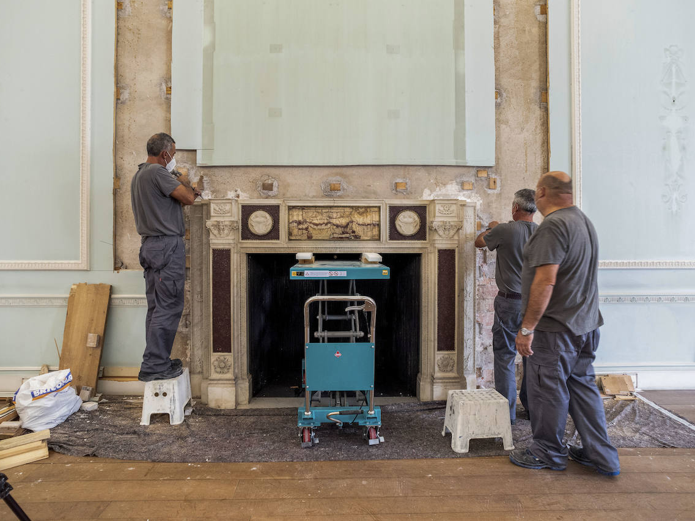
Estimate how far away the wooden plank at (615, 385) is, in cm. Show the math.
Edge pixels: (601, 385), (633, 385)
Actual size: about 26.5 cm
Apparent size = 633 - 601 = 32 px
Focal length: about 430 px
Distance from the camera = focal length * actual size / apparent size = 430 * 26.5 / 32 = 356.1 cm
